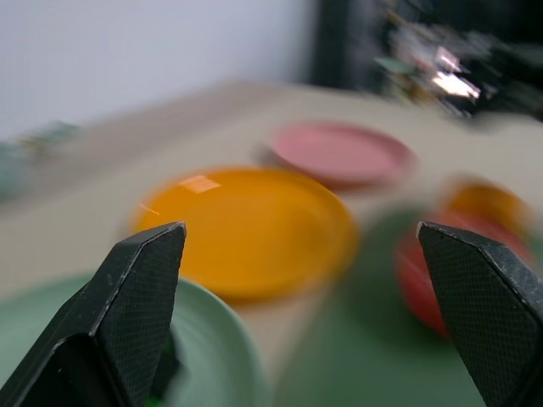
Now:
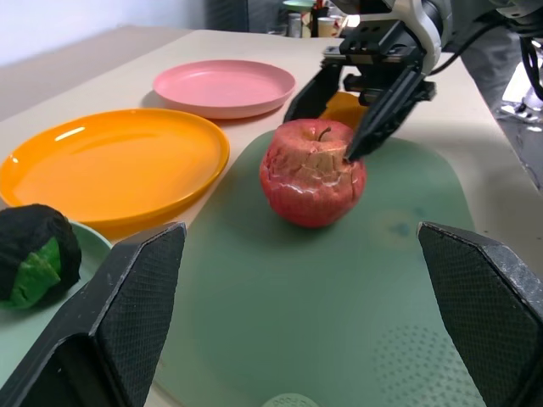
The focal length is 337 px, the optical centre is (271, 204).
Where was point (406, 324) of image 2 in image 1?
out of view
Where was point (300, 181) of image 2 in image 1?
hidden
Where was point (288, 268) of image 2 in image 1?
[428, 383]
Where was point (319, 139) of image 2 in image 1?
hidden
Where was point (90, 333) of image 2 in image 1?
on the gripper
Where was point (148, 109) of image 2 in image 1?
[269, 170]
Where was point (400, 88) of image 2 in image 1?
out of view
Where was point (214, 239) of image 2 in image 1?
[341, 328]
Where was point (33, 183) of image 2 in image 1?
hidden
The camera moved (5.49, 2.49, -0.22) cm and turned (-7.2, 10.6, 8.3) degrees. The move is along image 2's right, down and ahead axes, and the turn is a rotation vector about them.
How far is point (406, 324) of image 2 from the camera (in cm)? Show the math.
Match in image 1: out of view, so can't triangulate
Depth: about 18.9 cm
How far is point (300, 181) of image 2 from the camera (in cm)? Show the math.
Match in image 1: hidden, so can't triangulate
Depth: about 21.6 cm
